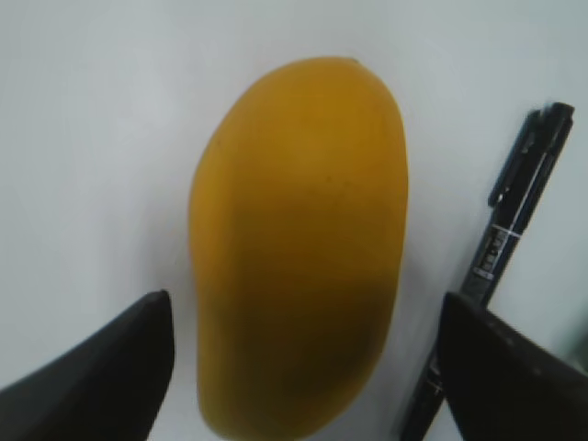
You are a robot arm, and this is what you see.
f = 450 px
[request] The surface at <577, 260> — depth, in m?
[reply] ~0.171 m
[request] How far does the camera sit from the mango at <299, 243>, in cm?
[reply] ~10.9 cm
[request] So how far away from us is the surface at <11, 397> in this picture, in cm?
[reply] ~7.2 cm
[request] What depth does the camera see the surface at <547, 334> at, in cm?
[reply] ~17.4 cm
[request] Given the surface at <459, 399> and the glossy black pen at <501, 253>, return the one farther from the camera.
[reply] the glossy black pen at <501, 253>
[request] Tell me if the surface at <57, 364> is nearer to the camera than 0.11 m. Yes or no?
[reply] yes
